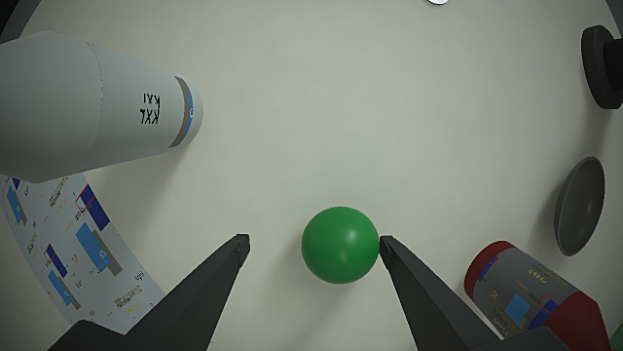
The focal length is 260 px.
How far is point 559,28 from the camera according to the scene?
0.129m

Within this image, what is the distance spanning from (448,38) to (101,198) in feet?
0.900

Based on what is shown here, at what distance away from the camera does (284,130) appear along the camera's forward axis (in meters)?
0.147

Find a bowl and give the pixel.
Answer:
(579, 206)

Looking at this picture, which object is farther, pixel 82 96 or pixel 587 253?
pixel 587 253

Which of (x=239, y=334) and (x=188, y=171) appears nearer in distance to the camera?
(x=188, y=171)

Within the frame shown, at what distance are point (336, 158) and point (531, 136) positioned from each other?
0.516 feet

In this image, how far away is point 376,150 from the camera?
14.9cm

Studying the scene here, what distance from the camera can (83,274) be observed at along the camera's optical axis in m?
0.168

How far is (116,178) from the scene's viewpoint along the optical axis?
15.2 centimetres

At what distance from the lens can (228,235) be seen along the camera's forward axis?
0.159 m

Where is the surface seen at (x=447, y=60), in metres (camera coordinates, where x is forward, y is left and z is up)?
(0.139, -0.087, 0.073)

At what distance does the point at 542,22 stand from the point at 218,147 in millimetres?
278

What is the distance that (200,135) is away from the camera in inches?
5.79

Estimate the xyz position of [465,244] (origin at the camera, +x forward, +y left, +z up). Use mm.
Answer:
(162, -113, -50)

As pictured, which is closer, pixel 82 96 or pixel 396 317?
pixel 82 96

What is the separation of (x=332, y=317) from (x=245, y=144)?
136mm

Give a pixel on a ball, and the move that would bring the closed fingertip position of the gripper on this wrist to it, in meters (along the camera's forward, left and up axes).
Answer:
(340, 245), offset (-0.027, -0.012, 0.007)

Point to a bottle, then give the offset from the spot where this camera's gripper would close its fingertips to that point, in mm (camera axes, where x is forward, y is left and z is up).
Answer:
[87, 107], offset (-90, 67, 59)

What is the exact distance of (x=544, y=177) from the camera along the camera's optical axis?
0.153m
